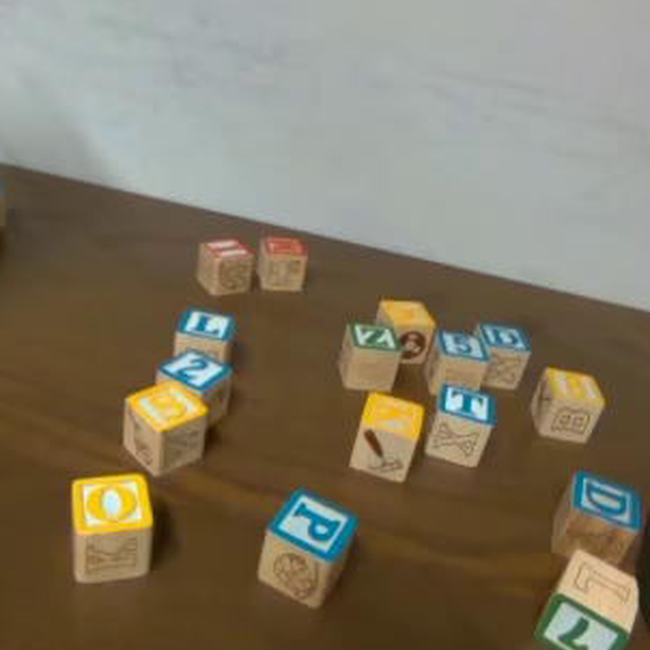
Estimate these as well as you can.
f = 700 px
Query: If a robot asked for the rightmost of the numbered cube near 306,541 and the green block near 575,629 picked the numbered cube near 306,541, did it make a mistake?
Result: Yes
Query: If x-coordinates increased from the right edge toward the left edge, would the numbered cube near 306,541 have a lower x-coordinate than the green block near 575,629?
Result: No
